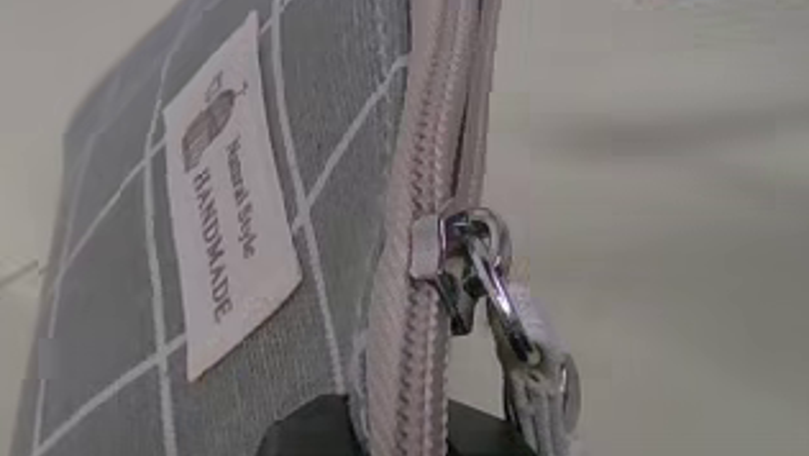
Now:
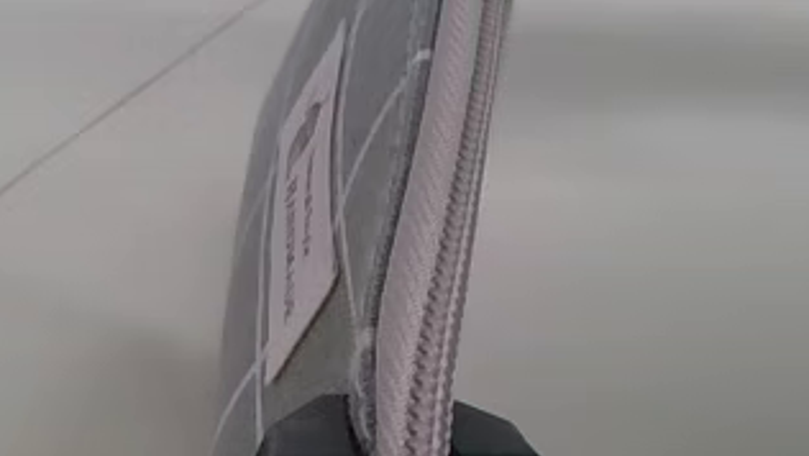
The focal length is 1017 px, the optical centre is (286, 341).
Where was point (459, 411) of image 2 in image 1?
on the gripper
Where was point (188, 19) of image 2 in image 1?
out of view
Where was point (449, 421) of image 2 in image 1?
on the gripper
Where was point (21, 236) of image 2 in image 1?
hidden
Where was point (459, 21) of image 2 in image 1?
moved
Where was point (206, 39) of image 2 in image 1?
out of view
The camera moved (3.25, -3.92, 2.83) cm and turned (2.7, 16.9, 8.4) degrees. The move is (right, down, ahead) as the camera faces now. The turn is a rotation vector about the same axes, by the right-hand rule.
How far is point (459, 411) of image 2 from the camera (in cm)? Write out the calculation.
Same point in image 1: it moves with the camera, so can't triangulate
Depth ≈ 7.5 cm
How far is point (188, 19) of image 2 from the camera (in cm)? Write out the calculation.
Same point in image 1: out of view, so can't triangulate
Depth ≈ 44.9 cm
